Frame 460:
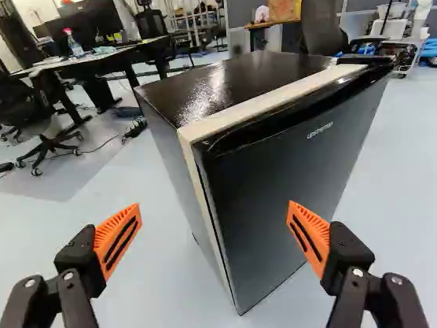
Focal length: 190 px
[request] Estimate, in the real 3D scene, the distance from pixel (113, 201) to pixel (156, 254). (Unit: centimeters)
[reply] 61
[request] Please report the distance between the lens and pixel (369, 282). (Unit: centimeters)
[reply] 10
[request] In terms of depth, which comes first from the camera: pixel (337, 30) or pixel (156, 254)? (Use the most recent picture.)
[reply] pixel (156, 254)
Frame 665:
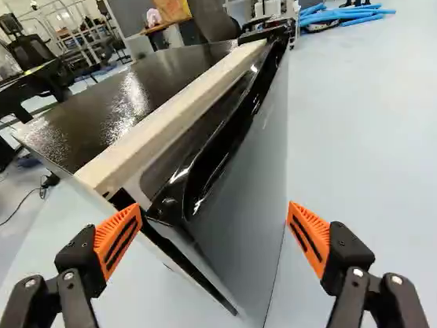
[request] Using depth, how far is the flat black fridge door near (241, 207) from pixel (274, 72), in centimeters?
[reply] 26
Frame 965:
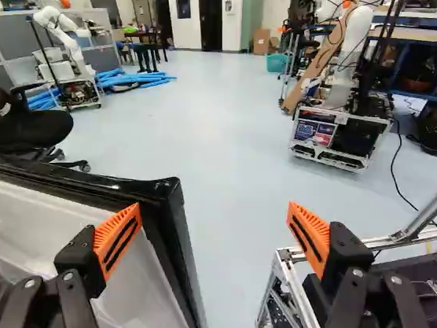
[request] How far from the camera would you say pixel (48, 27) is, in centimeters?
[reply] 210
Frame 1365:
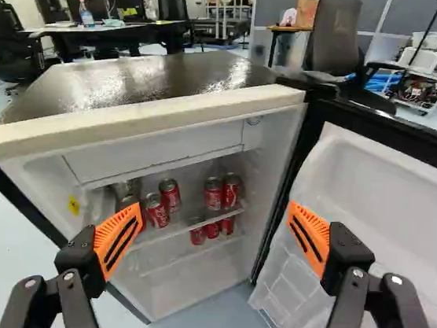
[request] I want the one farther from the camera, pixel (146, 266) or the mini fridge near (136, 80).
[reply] pixel (146, 266)
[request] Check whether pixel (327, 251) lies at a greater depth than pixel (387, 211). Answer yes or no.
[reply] No
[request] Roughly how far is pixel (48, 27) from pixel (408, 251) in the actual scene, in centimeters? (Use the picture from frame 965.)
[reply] 377
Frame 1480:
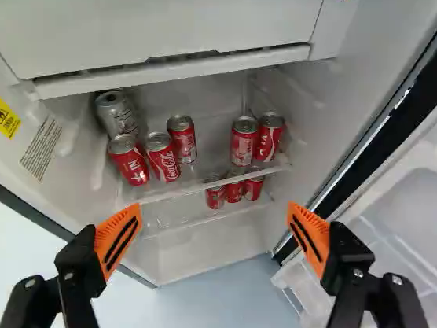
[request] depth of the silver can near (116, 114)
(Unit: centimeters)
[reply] 34
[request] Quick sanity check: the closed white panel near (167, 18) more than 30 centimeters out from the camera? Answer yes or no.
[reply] No
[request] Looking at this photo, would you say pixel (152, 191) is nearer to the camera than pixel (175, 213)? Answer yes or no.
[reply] Yes
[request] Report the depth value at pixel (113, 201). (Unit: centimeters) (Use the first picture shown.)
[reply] 135
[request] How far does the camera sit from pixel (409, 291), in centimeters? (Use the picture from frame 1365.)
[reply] 9
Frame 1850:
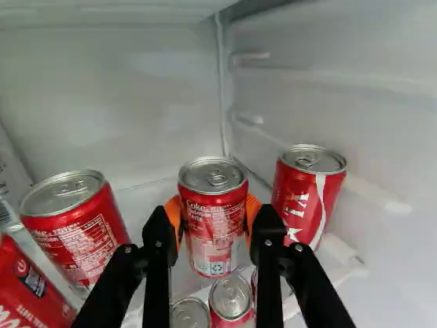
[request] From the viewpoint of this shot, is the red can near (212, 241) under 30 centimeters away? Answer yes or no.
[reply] Yes
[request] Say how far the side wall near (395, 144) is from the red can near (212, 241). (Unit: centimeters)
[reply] 15
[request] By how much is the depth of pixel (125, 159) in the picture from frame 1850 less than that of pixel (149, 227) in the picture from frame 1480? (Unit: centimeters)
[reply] 15
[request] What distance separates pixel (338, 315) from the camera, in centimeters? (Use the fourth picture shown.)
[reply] 9
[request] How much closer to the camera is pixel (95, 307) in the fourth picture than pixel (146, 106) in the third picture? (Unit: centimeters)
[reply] 200
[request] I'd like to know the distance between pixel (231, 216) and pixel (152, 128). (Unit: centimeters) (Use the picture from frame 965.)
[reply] 150
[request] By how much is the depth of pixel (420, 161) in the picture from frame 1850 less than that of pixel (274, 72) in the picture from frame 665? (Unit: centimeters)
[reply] 22
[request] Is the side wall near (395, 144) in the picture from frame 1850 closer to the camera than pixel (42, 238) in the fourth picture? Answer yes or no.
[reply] Yes
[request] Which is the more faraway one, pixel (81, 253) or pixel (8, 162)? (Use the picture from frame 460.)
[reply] pixel (8, 162)
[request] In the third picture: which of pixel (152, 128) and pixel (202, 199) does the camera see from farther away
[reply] pixel (152, 128)
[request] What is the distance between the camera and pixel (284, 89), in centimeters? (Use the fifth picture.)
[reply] 40
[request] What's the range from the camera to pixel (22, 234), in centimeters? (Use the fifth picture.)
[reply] 73
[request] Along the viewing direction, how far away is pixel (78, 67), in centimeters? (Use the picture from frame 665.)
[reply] 452
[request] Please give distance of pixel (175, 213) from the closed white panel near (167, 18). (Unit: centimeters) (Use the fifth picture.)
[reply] 43
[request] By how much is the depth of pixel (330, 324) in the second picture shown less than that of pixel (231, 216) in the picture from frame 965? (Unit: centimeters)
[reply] 104
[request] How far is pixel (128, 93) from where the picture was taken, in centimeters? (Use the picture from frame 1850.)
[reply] 28
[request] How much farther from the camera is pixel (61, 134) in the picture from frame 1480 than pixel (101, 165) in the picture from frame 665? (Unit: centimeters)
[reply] 5
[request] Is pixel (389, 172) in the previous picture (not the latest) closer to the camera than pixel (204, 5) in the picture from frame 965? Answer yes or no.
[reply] Yes
